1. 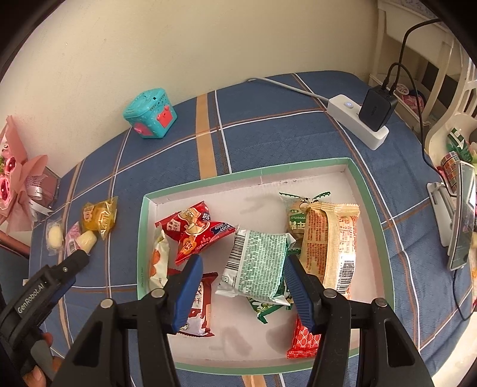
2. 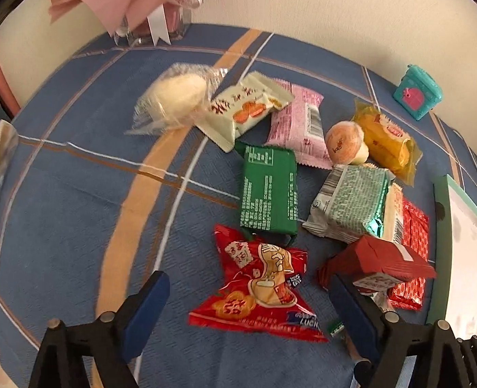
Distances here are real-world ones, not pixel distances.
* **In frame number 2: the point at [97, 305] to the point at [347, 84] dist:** 16 in
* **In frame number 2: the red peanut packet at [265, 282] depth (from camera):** 4 in
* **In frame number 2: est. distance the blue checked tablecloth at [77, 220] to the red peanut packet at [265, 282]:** 7 in
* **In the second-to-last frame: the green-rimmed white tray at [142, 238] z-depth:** 9 in
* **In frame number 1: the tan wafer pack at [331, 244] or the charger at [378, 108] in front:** the tan wafer pack
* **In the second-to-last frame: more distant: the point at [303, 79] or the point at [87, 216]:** the point at [303, 79]
